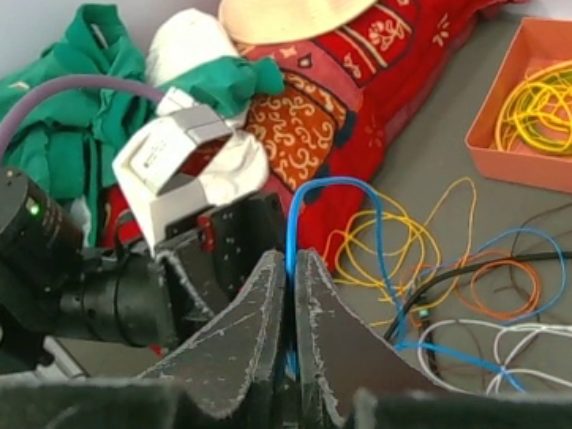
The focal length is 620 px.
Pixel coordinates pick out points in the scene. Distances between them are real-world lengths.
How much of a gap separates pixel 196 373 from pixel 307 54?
2.225ft

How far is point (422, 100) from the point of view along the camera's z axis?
80.6 cm

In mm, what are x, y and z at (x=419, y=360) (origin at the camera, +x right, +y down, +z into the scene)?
(134, 146, 626)

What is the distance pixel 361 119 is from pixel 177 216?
0.451 meters

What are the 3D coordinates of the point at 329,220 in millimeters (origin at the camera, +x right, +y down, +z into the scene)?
(51, 6, 720)

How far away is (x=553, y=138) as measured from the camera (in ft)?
2.228

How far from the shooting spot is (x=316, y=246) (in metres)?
0.709

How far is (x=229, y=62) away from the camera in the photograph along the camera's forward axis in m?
0.645

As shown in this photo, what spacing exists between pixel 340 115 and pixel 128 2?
0.357m

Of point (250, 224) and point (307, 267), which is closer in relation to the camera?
point (307, 267)

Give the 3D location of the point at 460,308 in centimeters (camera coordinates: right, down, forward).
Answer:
(18.0, 9.6, 63.6)

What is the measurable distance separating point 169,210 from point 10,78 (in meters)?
0.521

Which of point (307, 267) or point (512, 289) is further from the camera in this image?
point (512, 289)

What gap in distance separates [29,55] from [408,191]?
0.506 m

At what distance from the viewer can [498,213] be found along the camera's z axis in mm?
676

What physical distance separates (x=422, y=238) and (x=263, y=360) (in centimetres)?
63.6

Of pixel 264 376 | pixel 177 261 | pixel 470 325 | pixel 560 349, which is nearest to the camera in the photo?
pixel 264 376

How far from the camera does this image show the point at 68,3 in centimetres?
79.3

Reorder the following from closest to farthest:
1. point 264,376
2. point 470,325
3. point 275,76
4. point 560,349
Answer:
point 264,376 < point 560,349 < point 470,325 < point 275,76

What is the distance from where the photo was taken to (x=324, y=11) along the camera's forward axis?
2.360 ft

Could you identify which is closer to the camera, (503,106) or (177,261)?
(177,261)

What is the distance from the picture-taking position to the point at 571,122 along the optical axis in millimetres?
672

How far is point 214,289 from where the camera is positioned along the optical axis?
0.306 meters
